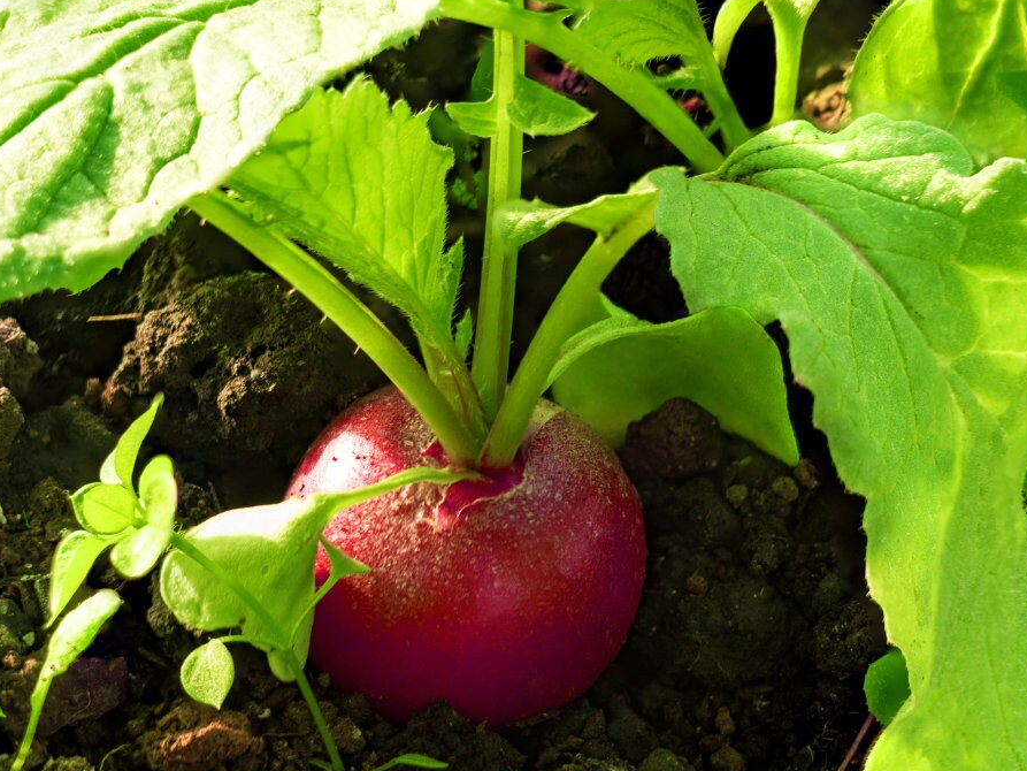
depth from camera for the point at (60, 227)
Options: 3.7 centimetres | 16.5 centimetres | 10.0 centimetres | 6.1 centimetres
16.5 centimetres
Which is the more faraway one, the green leaf @ (926, 425) or the point at (473, 445)?
Options: the point at (473, 445) | the green leaf @ (926, 425)
the point at (473, 445)
Estimate the true distance between the radish @ (475, 566) and the green leaf @ (926, 425).
Options: 1.0 centimetres | 2.2 centimetres | 4.9 centimetres
4.9 centimetres
